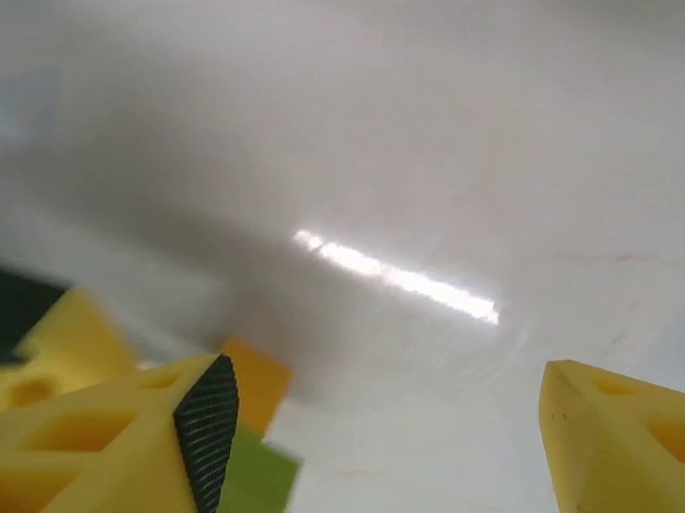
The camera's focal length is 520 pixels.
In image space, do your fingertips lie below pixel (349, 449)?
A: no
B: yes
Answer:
A
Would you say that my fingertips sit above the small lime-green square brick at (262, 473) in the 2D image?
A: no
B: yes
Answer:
B
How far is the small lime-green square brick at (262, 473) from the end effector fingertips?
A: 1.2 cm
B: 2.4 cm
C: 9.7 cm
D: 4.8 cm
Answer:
C
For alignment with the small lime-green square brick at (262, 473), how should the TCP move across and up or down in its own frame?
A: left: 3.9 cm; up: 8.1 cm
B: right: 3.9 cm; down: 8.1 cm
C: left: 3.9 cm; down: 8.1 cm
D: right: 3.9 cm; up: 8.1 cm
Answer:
C
